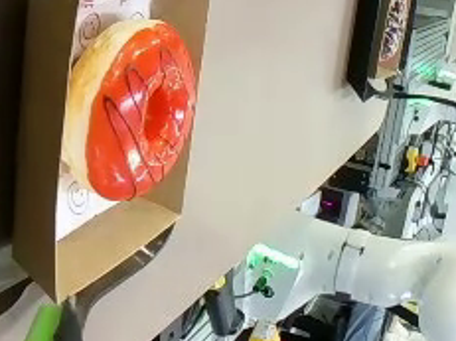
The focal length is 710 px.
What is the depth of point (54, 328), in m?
0.116
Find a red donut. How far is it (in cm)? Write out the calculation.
Location: (131, 81)
Endpoints: (120, 200), (138, 20)
Span in pixels = sqrt((138 - 120)^2 + (200 - 20)^2) = 181 px
True span: about 8.9 cm
Distance = focal length * true span / span in pixels = 710 * 8.9 / 181 = 34.9 cm
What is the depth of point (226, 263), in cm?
61.2
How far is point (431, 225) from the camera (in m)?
2.744
